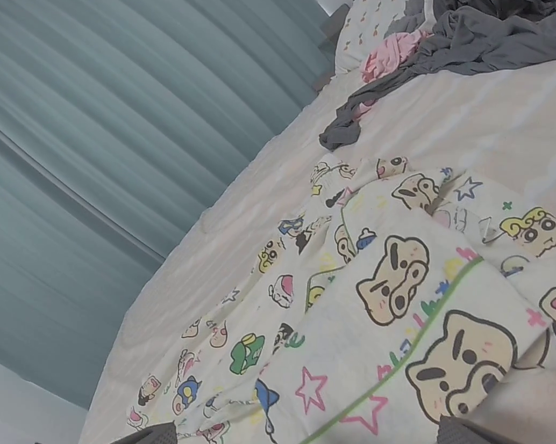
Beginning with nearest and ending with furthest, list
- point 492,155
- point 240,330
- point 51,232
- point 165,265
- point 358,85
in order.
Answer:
point 492,155 → point 240,330 → point 358,85 → point 165,265 → point 51,232

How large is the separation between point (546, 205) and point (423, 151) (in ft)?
0.540

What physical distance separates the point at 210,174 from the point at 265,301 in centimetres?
137.5

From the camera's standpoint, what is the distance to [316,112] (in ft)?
3.099

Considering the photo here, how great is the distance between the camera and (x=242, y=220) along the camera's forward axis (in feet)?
2.130

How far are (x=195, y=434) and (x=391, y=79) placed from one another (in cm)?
66.8

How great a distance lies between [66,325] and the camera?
5.153 feet

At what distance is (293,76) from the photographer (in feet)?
5.165

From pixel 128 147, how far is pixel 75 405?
2.079 m

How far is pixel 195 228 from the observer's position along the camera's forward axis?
1249mm

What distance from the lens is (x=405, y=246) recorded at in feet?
0.475

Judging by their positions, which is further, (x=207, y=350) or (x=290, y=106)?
(x=290, y=106)

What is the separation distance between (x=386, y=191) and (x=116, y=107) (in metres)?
1.599

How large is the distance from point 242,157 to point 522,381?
1.602m

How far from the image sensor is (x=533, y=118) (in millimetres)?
195

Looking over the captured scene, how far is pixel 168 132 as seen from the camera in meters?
1.472

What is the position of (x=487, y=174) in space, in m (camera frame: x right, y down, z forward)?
(0.169, -0.047, 0.196)

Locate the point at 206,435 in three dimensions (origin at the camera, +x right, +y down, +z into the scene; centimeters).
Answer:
(-7.4, 20.0, 21.3)

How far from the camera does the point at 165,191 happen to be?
5.061ft

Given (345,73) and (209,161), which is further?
(209,161)

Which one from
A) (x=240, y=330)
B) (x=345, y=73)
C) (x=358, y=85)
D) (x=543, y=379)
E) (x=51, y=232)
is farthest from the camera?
(x=51, y=232)

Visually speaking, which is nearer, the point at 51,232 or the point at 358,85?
the point at 358,85

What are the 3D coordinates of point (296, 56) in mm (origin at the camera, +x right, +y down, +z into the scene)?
(89, -965, 1546)
